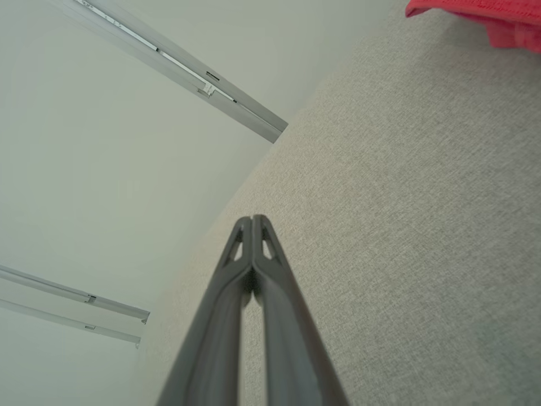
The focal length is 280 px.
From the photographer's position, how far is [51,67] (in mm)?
621

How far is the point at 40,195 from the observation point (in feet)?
2.695

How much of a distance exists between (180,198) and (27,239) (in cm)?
61.2

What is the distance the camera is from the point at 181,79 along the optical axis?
2.242 feet

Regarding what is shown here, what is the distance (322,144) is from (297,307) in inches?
11.24

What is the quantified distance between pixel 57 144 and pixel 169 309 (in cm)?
60.0

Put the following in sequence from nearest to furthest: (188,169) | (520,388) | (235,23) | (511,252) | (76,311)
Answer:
(520,388) < (511,252) < (235,23) < (188,169) < (76,311)

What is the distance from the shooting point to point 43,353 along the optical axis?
891 millimetres

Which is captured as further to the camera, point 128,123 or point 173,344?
point 128,123

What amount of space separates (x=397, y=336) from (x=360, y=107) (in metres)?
0.224

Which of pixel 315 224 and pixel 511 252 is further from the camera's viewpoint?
pixel 315 224

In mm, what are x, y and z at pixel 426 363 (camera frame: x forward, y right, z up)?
(160, 87, -90)

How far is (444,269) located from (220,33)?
26.90 inches

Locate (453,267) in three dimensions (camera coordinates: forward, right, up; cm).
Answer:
(16.7, 10.4, -3.7)

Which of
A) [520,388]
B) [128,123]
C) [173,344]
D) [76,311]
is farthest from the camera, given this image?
[76,311]

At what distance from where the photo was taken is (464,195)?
0.178 m

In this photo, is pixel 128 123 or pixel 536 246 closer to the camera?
pixel 536 246

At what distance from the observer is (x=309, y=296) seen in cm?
24.2

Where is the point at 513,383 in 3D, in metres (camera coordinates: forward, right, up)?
(0.131, 0.111, -0.083)

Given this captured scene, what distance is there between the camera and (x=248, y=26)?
0.641 m

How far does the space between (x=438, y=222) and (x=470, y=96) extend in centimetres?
9.5

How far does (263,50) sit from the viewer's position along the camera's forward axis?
67.6 centimetres

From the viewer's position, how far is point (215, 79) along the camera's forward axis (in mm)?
702
